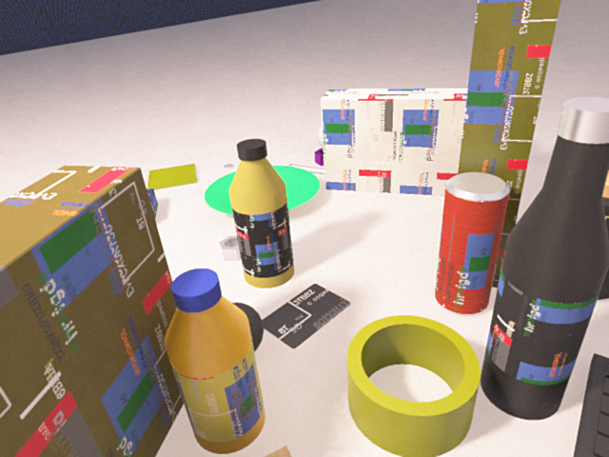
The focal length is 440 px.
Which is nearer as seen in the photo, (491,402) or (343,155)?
(491,402)

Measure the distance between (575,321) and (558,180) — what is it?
95 mm

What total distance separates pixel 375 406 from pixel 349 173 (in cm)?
42.8

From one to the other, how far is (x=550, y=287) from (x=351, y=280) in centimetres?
24.6

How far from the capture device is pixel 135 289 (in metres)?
0.291

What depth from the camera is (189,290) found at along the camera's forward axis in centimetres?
27.1

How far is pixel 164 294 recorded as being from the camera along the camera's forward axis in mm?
326

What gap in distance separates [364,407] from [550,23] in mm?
320

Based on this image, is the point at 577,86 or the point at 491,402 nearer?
the point at 491,402

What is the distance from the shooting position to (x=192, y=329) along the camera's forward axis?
276 mm

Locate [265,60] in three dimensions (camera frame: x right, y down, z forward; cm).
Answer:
(-15.7, -68.6, 177.9)

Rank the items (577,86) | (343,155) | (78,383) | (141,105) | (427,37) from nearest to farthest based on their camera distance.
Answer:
1. (78,383)
2. (343,155)
3. (577,86)
4. (141,105)
5. (427,37)

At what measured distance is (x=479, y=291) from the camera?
16.25 inches

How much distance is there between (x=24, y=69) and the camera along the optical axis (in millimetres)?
2027

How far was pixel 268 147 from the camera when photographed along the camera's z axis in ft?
2.924

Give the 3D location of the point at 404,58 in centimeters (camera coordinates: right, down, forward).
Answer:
(36.9, -62.4, 160.1)

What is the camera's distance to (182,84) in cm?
149.2

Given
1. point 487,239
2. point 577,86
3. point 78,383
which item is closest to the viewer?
point 78,383

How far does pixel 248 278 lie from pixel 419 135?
31.7cm

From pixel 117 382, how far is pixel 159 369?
50mm

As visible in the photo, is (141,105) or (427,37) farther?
(427,37)

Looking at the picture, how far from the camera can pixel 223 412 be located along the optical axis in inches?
11.88

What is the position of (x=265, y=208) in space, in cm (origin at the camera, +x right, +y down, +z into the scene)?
(-3.9, -2.1, 44.1)
